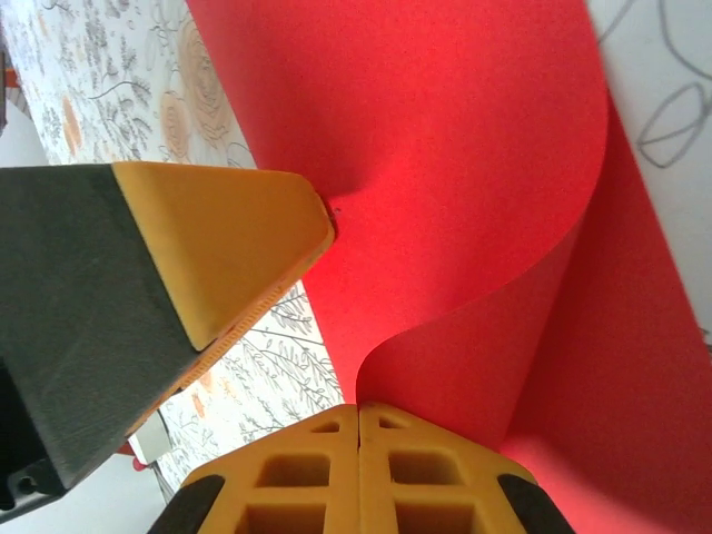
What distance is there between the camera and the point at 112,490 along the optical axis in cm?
63.3

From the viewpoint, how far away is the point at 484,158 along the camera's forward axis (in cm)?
7.5

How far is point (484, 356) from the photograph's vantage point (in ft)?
0.24

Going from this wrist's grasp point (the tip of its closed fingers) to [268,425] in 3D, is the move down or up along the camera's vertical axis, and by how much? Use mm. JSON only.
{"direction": "down", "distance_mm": 40}

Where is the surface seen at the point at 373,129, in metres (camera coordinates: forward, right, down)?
(0.094, 0.003, -0.029)

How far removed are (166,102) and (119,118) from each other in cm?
7.9

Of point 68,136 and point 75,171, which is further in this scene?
point 68,136

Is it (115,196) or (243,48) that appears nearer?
(115,196)

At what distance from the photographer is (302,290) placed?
142 mm

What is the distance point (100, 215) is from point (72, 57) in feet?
0.91

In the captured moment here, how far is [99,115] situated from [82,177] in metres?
0.24

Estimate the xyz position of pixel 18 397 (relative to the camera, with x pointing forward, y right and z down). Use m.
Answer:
(0.077, -0.060, 0.023)

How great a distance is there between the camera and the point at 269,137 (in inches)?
4.99

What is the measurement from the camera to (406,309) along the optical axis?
0.338ft

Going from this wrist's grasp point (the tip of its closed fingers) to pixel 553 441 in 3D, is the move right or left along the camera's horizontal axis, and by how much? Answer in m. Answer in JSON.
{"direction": "right", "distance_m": 0.035}

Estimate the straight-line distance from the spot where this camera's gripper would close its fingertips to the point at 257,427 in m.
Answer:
0.14

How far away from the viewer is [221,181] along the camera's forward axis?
8.4 centimetres

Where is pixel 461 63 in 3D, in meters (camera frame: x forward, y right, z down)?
(0.073, 0.017, -0.034)

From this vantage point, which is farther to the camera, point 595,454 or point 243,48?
point 243,48

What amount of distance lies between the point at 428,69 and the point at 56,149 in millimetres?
496

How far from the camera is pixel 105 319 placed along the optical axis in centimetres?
7.6

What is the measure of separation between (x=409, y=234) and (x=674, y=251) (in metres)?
0.05

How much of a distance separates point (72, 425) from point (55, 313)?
20 mm

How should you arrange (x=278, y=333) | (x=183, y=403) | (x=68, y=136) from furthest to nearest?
1. (x=68, y=136)
2. (x=183, y=403)
3. (x=278, y=333)

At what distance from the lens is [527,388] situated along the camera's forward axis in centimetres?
8.0

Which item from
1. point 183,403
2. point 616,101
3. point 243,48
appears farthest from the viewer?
point 183,403

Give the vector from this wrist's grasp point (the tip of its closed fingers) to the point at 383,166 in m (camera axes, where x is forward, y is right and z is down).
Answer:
(0.001, 0.005, -0.056)
